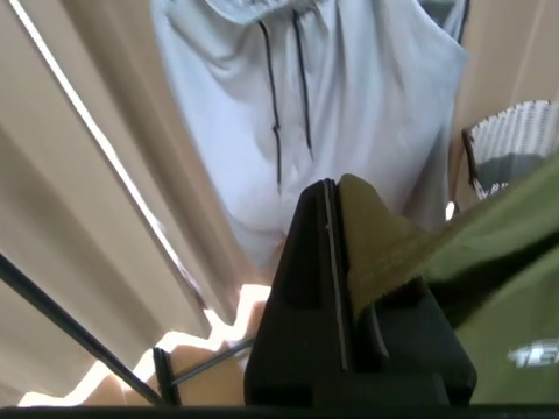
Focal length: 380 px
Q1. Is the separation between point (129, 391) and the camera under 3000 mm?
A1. Yep

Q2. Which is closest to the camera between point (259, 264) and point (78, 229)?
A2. Point (78, 229)

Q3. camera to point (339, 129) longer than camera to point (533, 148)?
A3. Nope

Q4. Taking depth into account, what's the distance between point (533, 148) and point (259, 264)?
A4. 828 mm

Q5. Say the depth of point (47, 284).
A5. 788 mm

